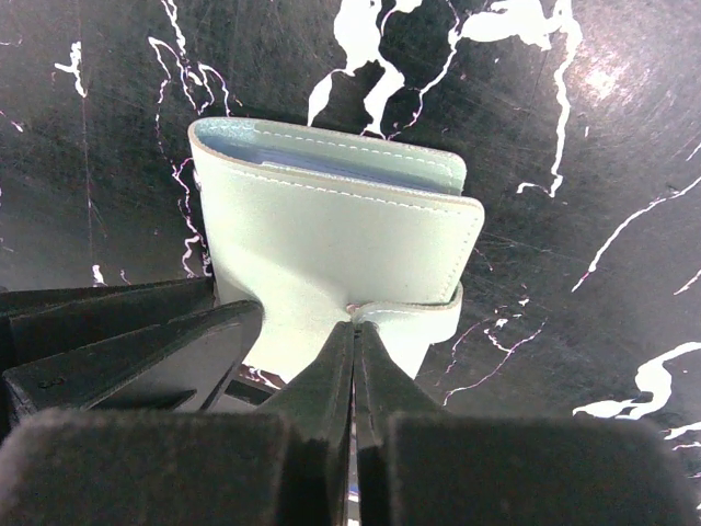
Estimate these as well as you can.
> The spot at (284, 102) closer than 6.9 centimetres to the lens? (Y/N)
N
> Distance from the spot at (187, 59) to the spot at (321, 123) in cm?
3.7
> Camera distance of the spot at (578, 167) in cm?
12.1
